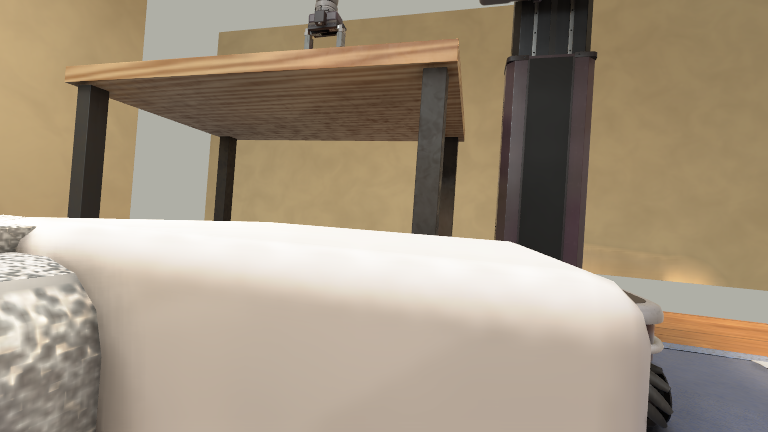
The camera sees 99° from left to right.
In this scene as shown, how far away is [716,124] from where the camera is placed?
125.13 inches

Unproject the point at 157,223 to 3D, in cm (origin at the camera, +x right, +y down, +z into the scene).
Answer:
(-21.9, 0.7, 32.0)

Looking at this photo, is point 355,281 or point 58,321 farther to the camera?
point 58,321

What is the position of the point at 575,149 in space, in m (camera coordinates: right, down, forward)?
(0.555, -0.193, 0.957)

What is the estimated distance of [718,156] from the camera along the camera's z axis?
3.167 metres

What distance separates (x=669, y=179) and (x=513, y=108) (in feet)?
10.874

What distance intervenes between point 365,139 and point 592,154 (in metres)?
3.013

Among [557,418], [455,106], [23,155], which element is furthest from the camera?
[23,155]

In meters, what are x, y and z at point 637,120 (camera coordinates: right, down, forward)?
(2.569, -0.968, 3.348)

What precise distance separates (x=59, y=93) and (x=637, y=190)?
494.9 centimetres

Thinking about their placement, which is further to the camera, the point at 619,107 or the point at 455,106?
the point at 619,107

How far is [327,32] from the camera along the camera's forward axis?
3.399 feet

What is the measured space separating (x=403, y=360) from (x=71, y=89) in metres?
3.277

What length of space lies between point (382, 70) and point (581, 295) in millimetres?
737

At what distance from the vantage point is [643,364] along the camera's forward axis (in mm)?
148

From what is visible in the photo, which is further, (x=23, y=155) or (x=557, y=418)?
(x=23, y=155)

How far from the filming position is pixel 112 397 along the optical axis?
0.699 feet

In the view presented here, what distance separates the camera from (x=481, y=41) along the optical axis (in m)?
3.767

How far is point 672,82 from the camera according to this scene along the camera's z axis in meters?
3.281

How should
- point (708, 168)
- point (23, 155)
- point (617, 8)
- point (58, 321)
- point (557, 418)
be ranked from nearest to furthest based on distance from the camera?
point (557, 418) < point (58, 321) < point (23, 155) < point (708, 168) < point (617, 8)

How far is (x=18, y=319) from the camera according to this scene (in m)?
0.184

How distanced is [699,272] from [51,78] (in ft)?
18.273

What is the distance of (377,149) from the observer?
4047 millimetres
